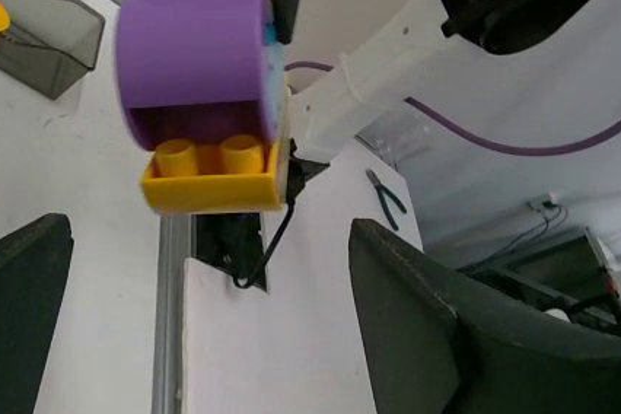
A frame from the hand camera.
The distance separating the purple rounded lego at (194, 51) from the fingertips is 5.1 centimeters.
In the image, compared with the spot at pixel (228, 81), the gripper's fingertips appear lower.
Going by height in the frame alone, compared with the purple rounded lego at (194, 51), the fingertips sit lower.
